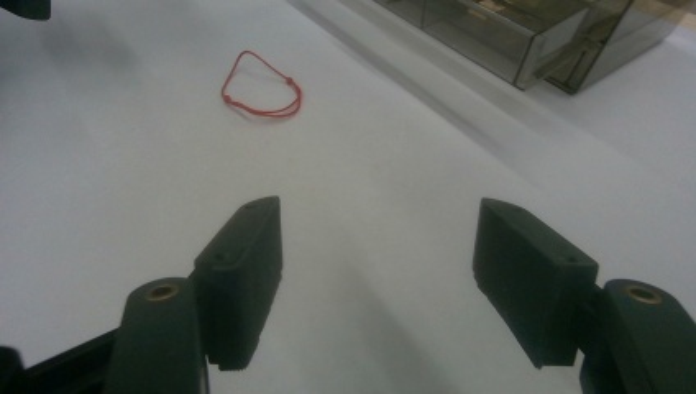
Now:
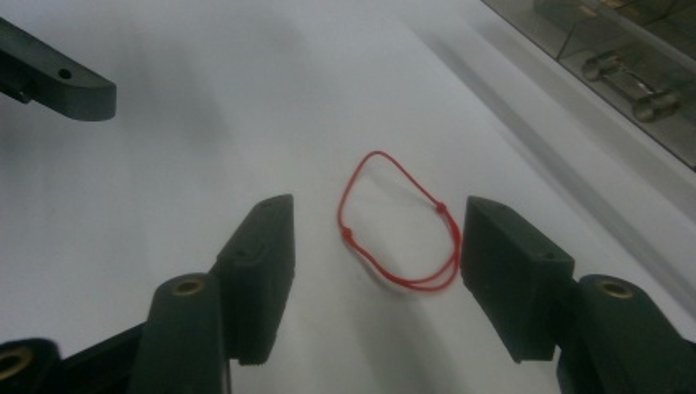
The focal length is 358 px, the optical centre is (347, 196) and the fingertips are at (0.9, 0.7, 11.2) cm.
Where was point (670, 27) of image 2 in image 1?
out of view
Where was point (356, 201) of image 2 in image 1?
[235, 85]
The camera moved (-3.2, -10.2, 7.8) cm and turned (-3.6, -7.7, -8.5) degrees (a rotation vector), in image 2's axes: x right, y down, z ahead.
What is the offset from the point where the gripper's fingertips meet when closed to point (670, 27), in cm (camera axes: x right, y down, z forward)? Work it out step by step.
Same point in image 1: out of view, so can't triangulate
Estimated depth ≈ 17.9 cm
Right of the camera ≈ 16.3 cm
Down from the camera ≈ -8.5 cm
Offset = (right, down, depth) - fingertips = (16.3, -8.5, 17.9) - (0.9, 0.7, 11.2) = (15.4, -9.2, 6.7) cm
Would closing now pinch that exact spot? no
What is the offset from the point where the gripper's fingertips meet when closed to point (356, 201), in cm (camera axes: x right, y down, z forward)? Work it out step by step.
Same point in image 1: (235, 85)
Lens distortion: small
Corrected for the turn = (235, 85) rotated by (3.6, 7.7, 8.5) degrees = (303, 52)
Disparity in y = 52 - 201 = -149 px
Pixels from centre = 52 - 196 = -144 px
Depth = (focal length × move down - pixels from centre × move ahead) / disparity = (358 × (-10.2) - (-144) × 7.8) / (-149) = (-3651.6 - (-1123.2)) / (-149) = -2528.4 / (-149) = 17.0 cm
Right of the camera = (x - centre x) × depth / focal length = (356 - 347) × 17.0 / 358 = 0.4 cm
Down from the camera = (y - centre y) × depth / focal length = (201 - 196) × 17.0 / 358 = 0.2 cm
Offset = (right, down, depth) - fingertips = (0.4, 0.2, 17.0) - (0.9, 0.7, 11.2) = (-0.5, -0.5, 5.8) cm
Would closing now pinch that exact spot? no
